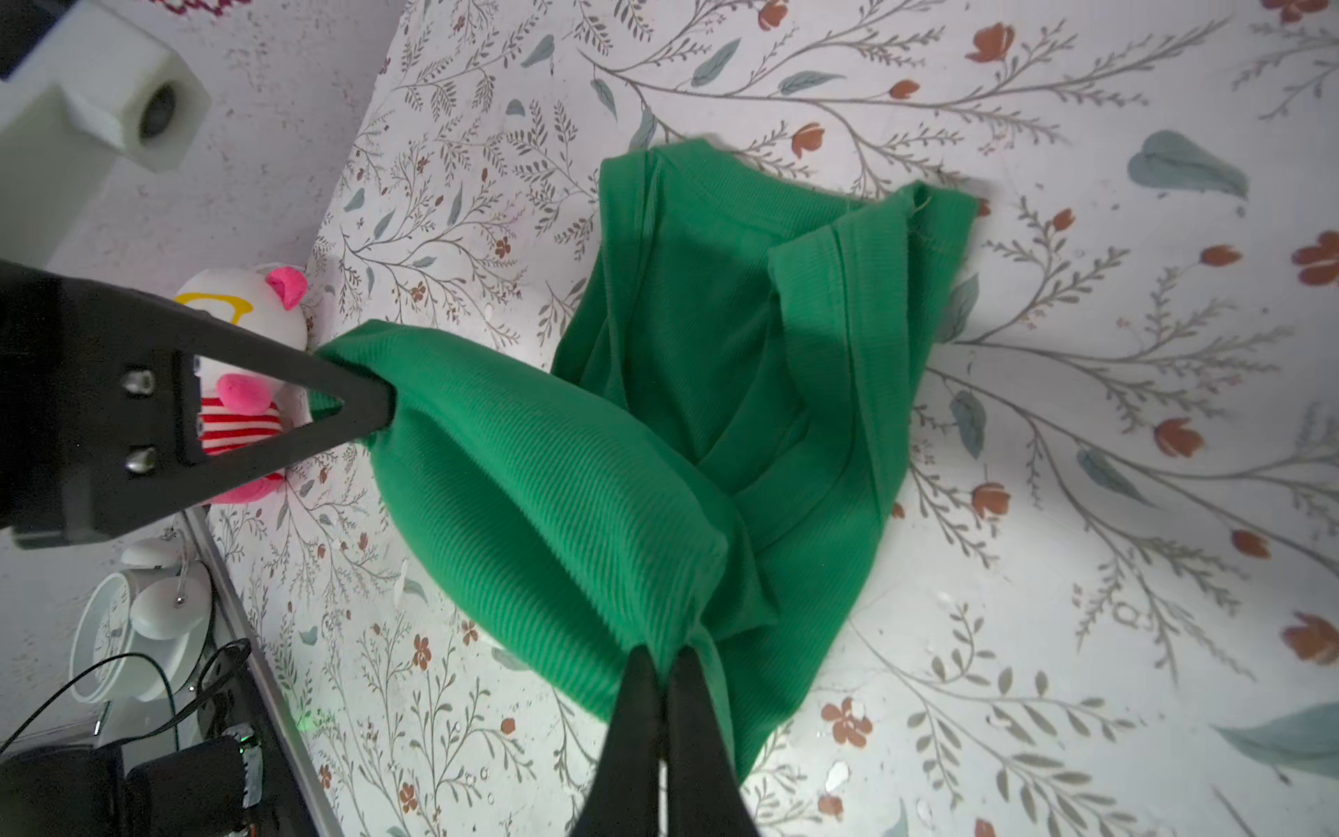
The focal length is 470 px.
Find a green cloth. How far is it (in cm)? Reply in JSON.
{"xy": [718, 341], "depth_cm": 21.8}
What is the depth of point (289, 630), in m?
0.375
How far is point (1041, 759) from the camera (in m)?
0.149
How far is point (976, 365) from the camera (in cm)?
17.3
